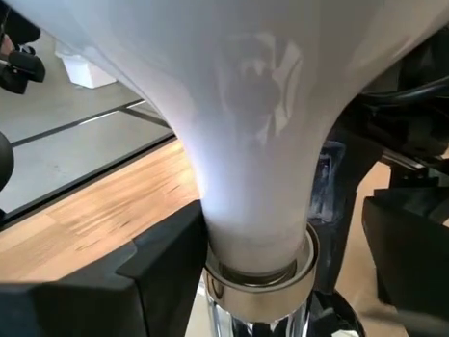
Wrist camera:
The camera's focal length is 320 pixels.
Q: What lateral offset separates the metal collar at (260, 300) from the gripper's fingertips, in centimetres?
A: 1 centimetre left
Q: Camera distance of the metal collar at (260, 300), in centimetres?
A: approximately 9 centimetres
